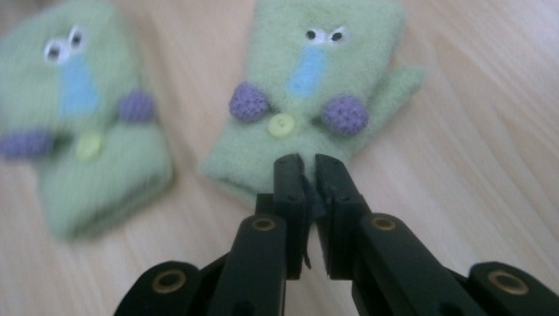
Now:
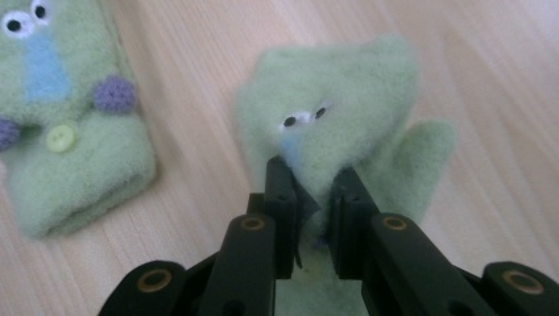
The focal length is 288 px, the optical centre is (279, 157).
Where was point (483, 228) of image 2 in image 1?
[490, 220]
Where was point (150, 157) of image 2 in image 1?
[168, 162]
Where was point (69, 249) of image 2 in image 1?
[92, 253]
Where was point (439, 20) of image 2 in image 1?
[429, 29]
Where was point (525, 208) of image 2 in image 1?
[531, 199]
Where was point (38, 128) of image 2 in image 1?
[70, 139]
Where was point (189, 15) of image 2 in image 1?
[201, 38]
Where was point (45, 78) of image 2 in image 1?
[77, 95]
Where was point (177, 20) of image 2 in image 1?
[191, 43]
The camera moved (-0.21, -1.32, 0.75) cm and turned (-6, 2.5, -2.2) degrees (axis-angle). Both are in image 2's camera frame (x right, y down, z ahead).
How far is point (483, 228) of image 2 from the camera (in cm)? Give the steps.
In image 1: (490, 220)
Lens distortion: small
With the camera's turn undone = (490, 220) rotated by (6, -2.5, 2.2) degrees = (466, 195)
Disparity in y = 195 - 228 = -33 px
Pixels from centre = 195 - 157 = 38 px
Depth = (focal length · move down - pixels from centre · move ahead) / disparity = (288 · (-1.32) - 38 · 0.75) / (-33) = (-380.16 - 28.5) / (-33) = -408.66 / (-33) = 12.4 cm
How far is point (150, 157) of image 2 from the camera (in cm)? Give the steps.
In image 1: (168, 162)
Lens distortion: small
With the camera's turn undone = (168, 162) rotated by (6, -2.5, 2.2) degrees = (153, 127)
Disparity in y = 127 - 157 = -30 px
Pixels from centre = 127 - 157 = -30 px
Depth = (focal length · move down - pixels from centre · move ahead) / disparity = (288 · (-1.32) - (-30) · 0.75) / (-30) = (-380.16 - (-22.5)) / (-30) = -357.66 / (-30) = 11.9 cm
